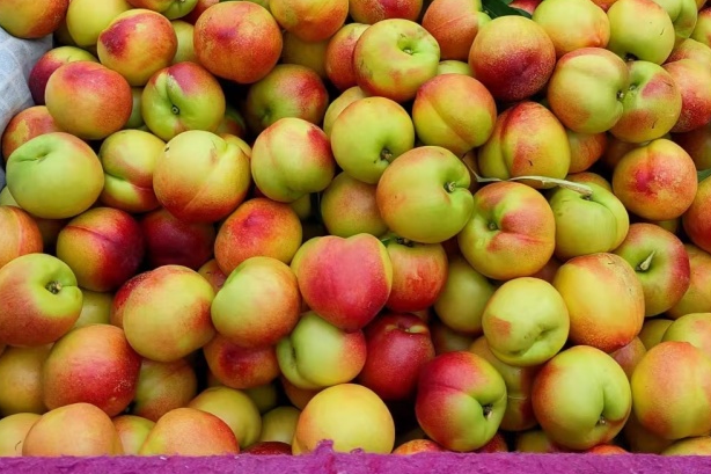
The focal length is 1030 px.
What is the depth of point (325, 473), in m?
0.531
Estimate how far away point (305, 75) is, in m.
0.799
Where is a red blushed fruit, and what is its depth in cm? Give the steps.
Location: (344, 277)
Opposite edges: (299, 250), (385, 304)
Apparent size = √((385 - 299)² + (304 - 250)²) = 102 px
True size ≈ 6.4 cm
Depth = focal length · true size / apparent size = 1030 · 6.4 / 102 = 64.6 cm
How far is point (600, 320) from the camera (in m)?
0.672
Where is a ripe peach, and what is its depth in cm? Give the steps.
Location: (345, 421)
Opposite edges: (298, 423), (391, 420)
Apparent size = √((391 - 298)² + (423 - 420)²) = 93 px
True size ≈ 5.8 cm
Depth = focal length · true size / apparent size = 1030 · 5.8 / 93 = 64.2 cm
